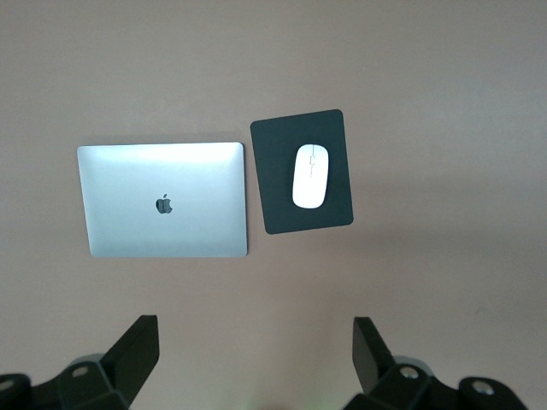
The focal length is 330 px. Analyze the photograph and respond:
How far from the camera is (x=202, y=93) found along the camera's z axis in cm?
57.8

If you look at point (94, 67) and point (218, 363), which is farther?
point (218, 363)

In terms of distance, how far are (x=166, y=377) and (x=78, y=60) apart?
63.6 centimetres

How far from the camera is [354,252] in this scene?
2.048 ft

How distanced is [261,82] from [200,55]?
115 mm

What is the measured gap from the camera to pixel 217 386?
688 millimetres

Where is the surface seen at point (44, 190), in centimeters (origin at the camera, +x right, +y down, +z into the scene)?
(-43.7, -3.4, 62.0)

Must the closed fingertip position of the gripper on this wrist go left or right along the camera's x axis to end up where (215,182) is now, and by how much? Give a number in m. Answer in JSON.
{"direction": "left", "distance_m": 0.099}

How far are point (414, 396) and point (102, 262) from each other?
671mm

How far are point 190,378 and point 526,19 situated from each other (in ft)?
2.957

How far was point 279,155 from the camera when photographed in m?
0.593

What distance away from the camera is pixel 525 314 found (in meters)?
0.636

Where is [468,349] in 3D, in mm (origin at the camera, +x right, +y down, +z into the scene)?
(383, 281, 653)

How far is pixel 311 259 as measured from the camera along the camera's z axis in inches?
24.76

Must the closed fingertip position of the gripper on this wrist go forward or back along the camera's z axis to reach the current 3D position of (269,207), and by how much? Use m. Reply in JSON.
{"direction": "forward", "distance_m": 0.448}

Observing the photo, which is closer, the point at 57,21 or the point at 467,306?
the point at 57,21

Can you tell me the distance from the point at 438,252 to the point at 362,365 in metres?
0.554

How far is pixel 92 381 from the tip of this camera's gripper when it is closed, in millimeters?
80

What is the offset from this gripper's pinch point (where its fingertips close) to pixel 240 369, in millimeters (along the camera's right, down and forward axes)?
(-63, 269, 514)

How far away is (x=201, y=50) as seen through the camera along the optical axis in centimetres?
56.5

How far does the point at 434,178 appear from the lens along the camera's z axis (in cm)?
59.3

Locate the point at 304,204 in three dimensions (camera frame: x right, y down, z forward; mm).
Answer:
(50, -7, 582)

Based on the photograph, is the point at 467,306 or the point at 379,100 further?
the point at 467,306

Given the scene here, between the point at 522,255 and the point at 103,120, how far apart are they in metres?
0.811

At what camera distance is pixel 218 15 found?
554mm
